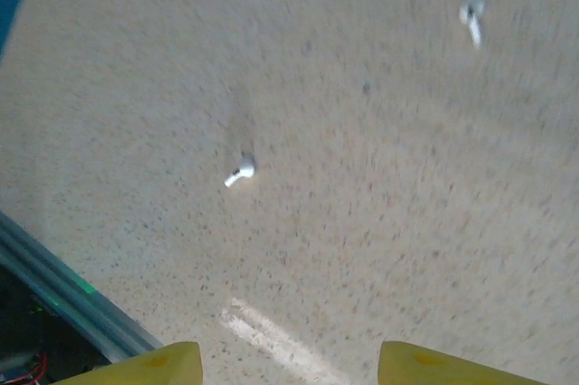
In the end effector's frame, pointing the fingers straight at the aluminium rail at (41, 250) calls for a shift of 277 millimeters to the left and 146 millimeters down.
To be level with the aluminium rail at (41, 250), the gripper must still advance 296 millimeters.
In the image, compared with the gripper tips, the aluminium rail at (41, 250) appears higher.
